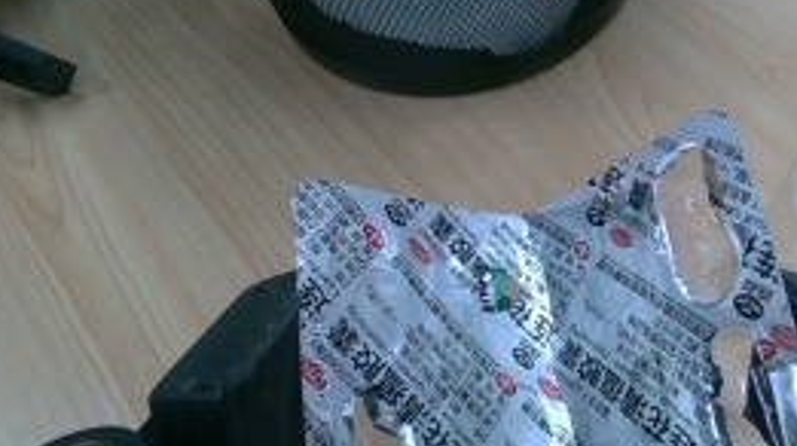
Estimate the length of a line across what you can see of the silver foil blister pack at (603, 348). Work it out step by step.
Real size ≈ 6.1 cm
Opposite edges: (304, 392), (793, 321)
Size in pixels = sqrt((793 - 304)^2 + (392 - 321)^2) = 494 px
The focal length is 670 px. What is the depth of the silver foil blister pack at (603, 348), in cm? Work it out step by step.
Distance from the camera = focal length * real size / size in pixels = 670 * 6.1 / 494 = 8.3 cm
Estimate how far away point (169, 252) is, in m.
0.279
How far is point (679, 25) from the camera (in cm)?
30.5
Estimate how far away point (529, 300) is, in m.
0.090
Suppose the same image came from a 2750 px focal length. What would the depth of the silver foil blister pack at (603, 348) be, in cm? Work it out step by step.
Distance from the camera = focal length * real size / size in pixels = 2750 * 6.1 / 494 = 34.0 cm
